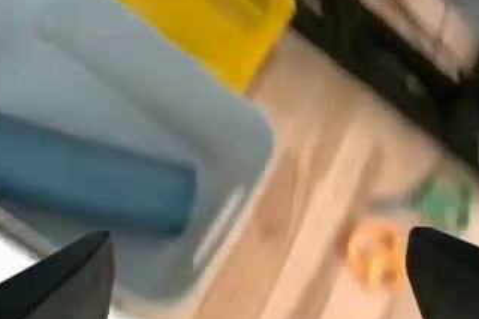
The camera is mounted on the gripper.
forward distance from fingertips along the gripper's axis to the bottle ... 15.6 cm
sideways move to the bottle ... 11.9 cm to the left
